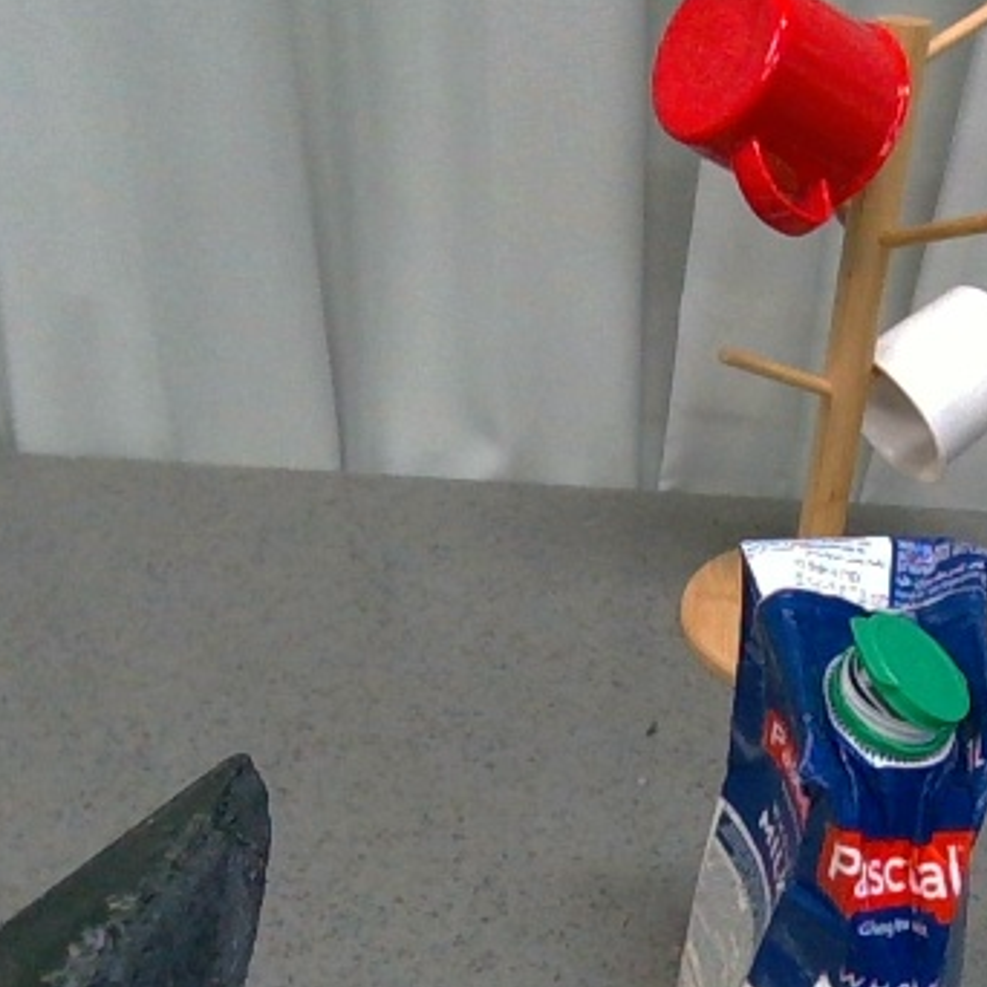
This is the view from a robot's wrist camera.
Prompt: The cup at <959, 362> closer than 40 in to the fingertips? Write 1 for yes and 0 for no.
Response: 1

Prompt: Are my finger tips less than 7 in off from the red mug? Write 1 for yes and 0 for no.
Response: 0

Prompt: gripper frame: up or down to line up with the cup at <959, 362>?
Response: down

